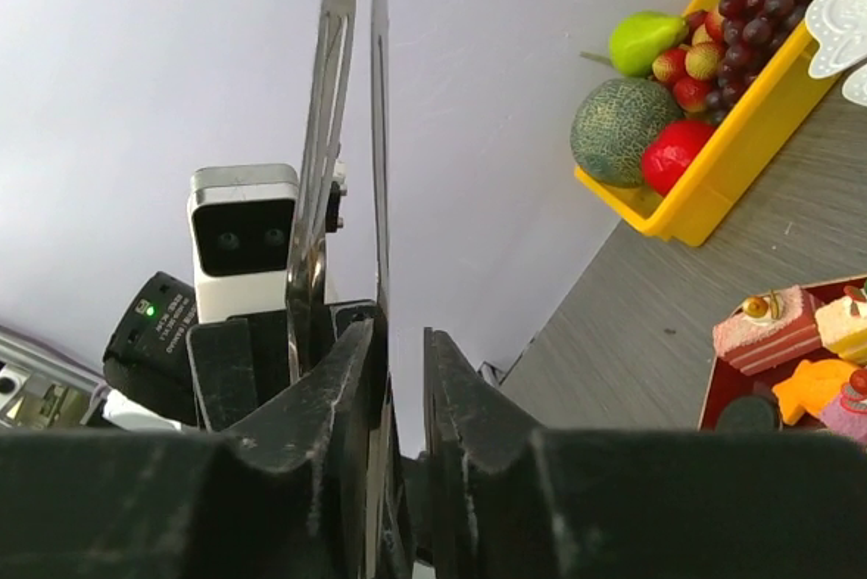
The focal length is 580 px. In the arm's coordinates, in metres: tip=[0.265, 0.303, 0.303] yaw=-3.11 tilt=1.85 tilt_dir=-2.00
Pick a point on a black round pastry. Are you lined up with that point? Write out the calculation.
Black round pastry: pixel (748, 414)
Spot straight below the gripper: below the image
Gap right in the image ≈ -0.002 m
Gap up in the image ≈ 0.187 m
Image right, in the arm's axes = (cos(yaw), sin(yaw)) = (cos(-3.11), sin(-3.11)) = (-1.000, -0.032)
Image up, in the arm's axes = (-sin(yaw), cos(yaw)) = (0.032, -1.000)
Move = gap right × image right + gap up × image up = -0.002 × (-1.000, -0.032) + 0.187 × (0.032, -1.000) = (0.008, -0.187) m
New position = tip + move = (0.265, 0.303) + (0.008, -0.187) = (0.273, 0.116) m
Distance to move = √(0.008² + (-0.187)²) = 0.187 m
Lined up (within 0.02 m)? 0.187 ≥ 0.02, so no
